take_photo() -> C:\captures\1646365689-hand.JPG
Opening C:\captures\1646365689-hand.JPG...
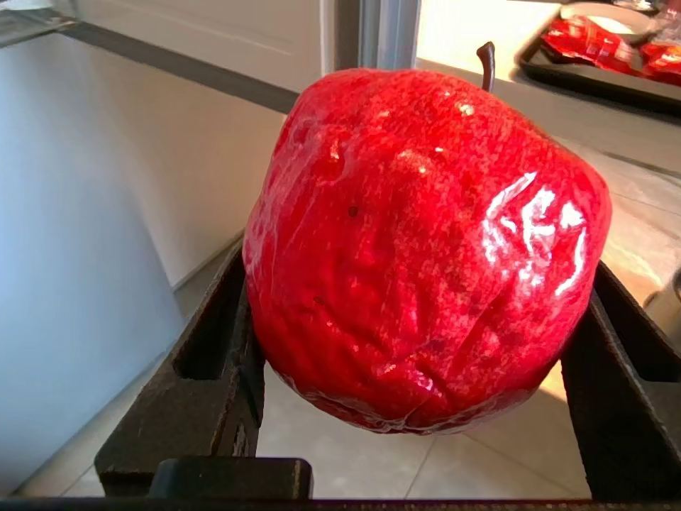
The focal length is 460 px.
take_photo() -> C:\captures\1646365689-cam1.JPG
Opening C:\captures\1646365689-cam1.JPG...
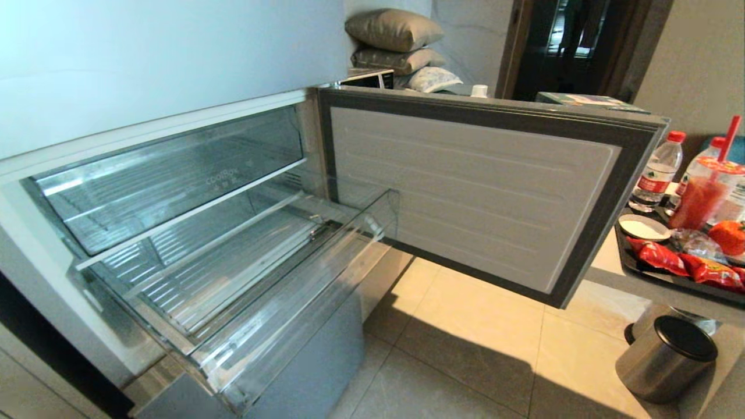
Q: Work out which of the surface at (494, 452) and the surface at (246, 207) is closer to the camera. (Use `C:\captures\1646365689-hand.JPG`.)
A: Closer: the surface at (494, 452)
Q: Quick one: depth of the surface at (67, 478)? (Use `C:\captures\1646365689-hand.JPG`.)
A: The surface at (67, 478) sits about 95.4 centimetres away.
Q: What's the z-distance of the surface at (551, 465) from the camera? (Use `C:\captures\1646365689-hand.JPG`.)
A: The camera is 97.3 centimetres from the surface at (551, 465).
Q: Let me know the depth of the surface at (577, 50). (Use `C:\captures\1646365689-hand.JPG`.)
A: I'd estimate 41.8 centimetres.
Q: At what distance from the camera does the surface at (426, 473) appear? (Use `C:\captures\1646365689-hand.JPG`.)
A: The camera is 96.6 centimetres from the surface at (426, 473).
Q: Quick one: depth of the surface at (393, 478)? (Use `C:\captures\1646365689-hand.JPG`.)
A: 95.9 centimetres from the camera.
